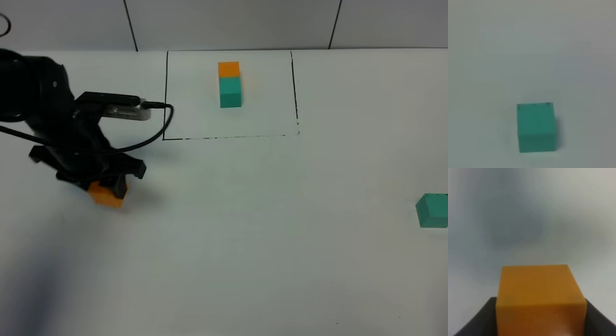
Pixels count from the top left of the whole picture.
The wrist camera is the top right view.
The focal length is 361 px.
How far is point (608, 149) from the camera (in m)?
0.395
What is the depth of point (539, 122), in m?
0.385
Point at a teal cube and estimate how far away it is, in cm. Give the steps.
Location: (536, 126)
Edges: (536, 103), (538, 151)
Apparent size = √((538 − 536)² + (151 − 103)²) = 48 px
True size ≈ 5.3 cm
Distance = focal length × true size ÷ apparent size = 361 × 5.3 ÷ 48 = 39.9 cm
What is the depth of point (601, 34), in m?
0.508
